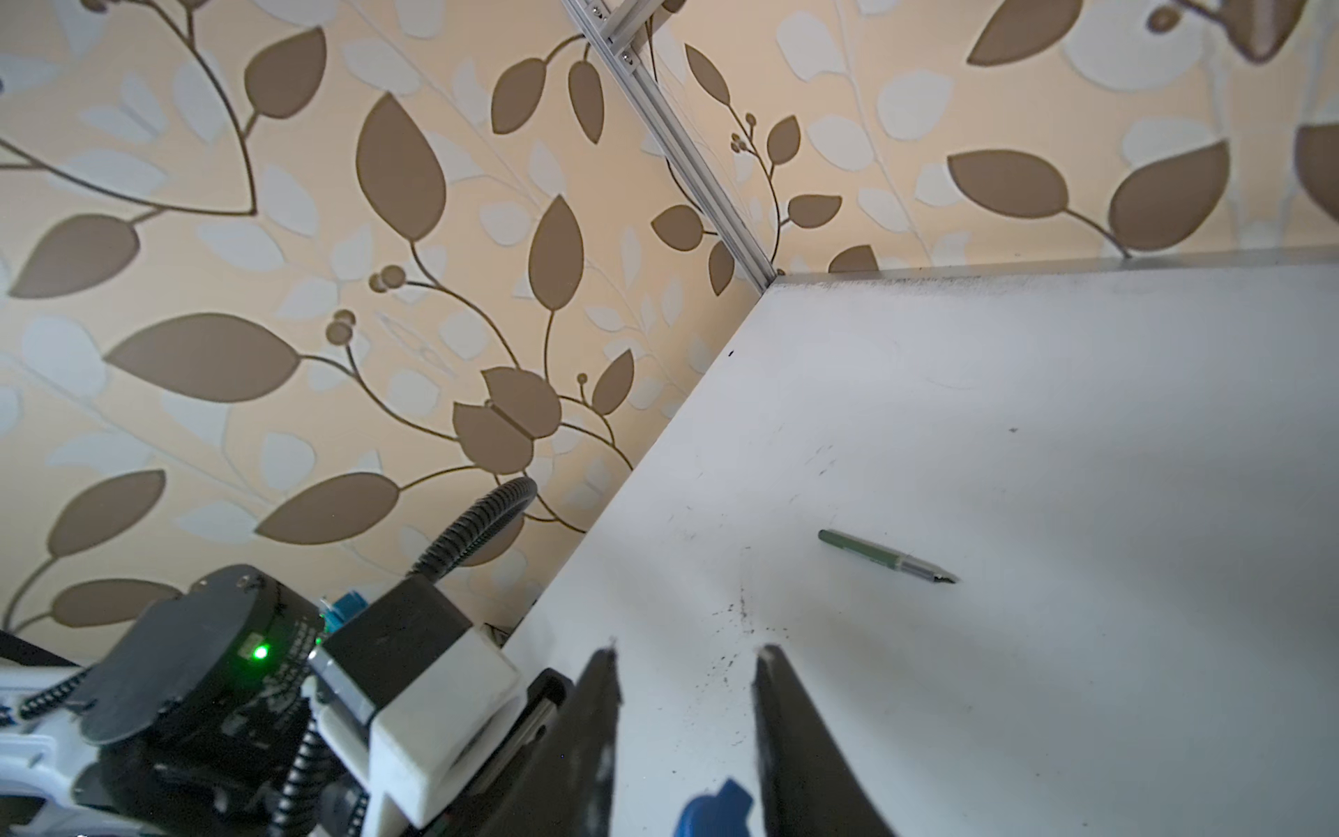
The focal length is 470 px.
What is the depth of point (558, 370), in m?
0.727
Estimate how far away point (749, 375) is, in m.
0.695
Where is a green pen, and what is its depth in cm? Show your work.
Location: (888, 556)
Edges: (818, 533), (957, 582)
Span in the image = sqrt((957 - 818)^2 + (582 - 533)^2) = 147 px
True span ≈ 11.8 cm
Distance = focal length * true span / span in the image = 470 * 11.8 / 147 = 37.7 cm
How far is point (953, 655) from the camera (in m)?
0.330
